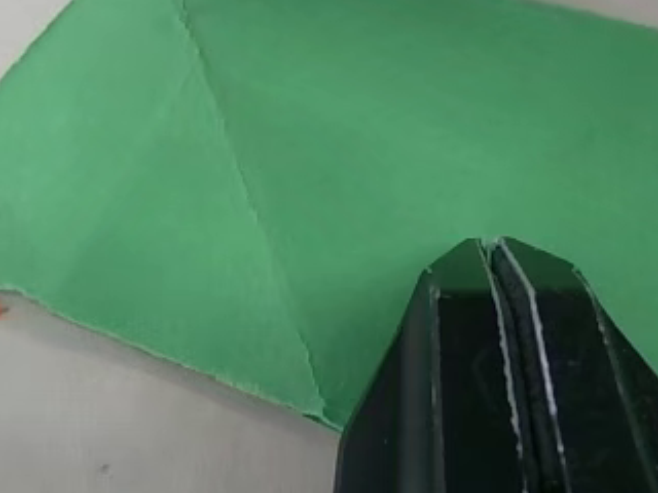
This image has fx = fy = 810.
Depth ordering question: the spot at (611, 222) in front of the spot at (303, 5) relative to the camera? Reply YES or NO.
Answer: YES
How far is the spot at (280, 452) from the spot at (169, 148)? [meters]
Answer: Looks like 0.045 m.
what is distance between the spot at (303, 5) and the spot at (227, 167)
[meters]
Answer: Best guess: 0.031 m.
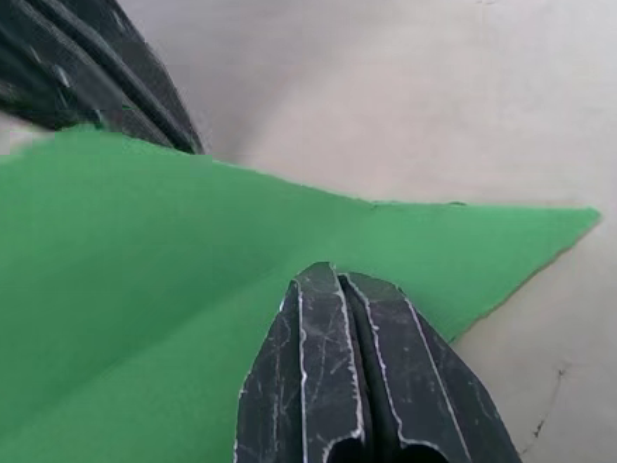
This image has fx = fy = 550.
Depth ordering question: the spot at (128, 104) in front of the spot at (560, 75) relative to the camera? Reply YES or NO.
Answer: YES
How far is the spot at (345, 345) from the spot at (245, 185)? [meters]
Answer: Looks like 0.058 m.
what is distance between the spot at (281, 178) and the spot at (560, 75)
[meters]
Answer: Best guess: 0.076 m.
